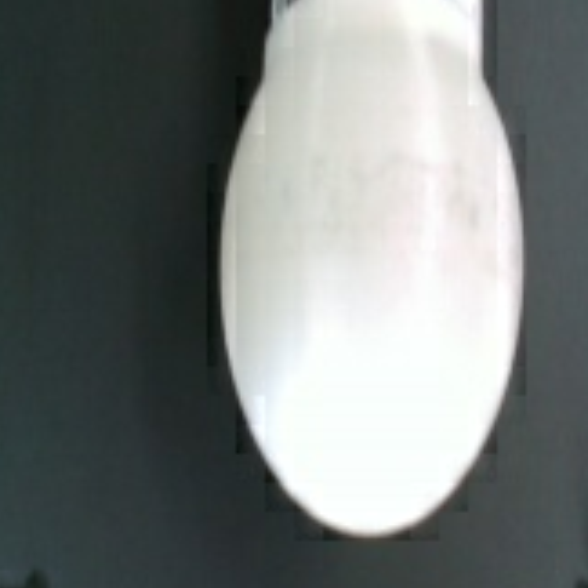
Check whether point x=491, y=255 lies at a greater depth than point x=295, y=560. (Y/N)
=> N
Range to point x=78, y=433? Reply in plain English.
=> In camera coordinates, point x=78, y=433 has a depth of 0.144 m.
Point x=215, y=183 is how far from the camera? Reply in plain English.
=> From the lens, point x=215, y=183 is about 0.149 m away.
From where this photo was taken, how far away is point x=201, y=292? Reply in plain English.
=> The image puts point x=201, y=292 at a depth of 0.148 m.
